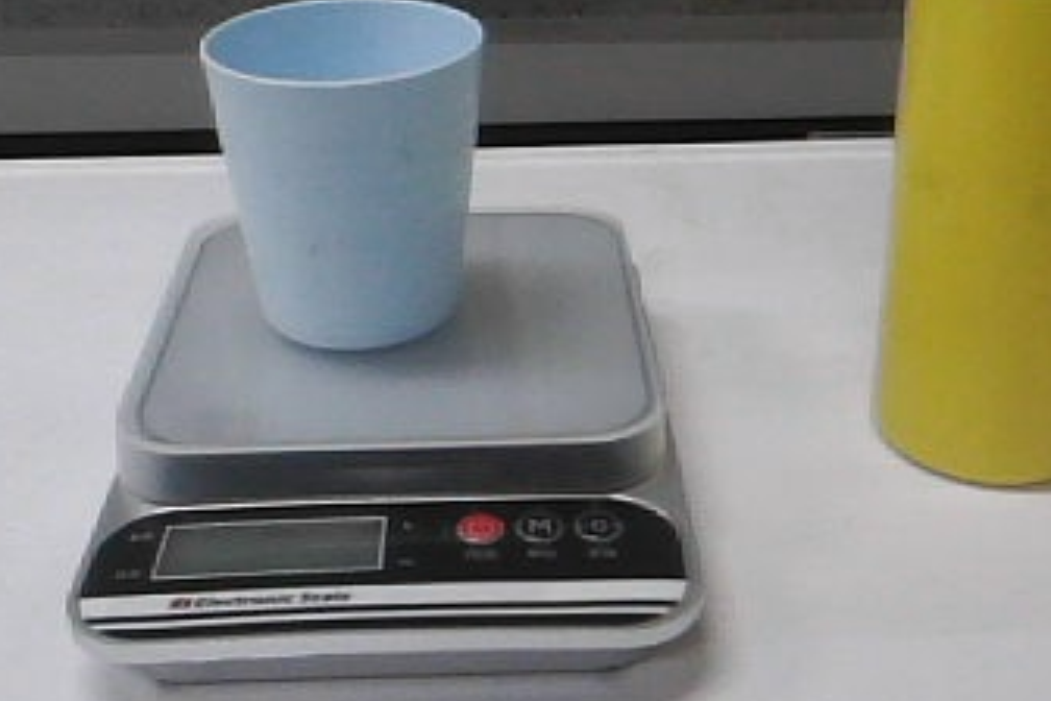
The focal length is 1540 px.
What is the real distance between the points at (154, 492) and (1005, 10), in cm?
24.1
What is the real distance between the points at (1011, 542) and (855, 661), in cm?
6.9
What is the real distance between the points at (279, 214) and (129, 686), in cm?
12.3
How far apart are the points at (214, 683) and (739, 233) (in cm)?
30.0
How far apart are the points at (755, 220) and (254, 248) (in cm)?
24.6
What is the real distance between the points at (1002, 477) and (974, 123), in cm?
10.2
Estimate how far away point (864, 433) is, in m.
0.448
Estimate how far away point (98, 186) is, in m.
0.644
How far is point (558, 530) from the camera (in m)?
0.376
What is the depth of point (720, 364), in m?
0.492
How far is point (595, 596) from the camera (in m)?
0.352
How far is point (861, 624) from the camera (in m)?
0.375
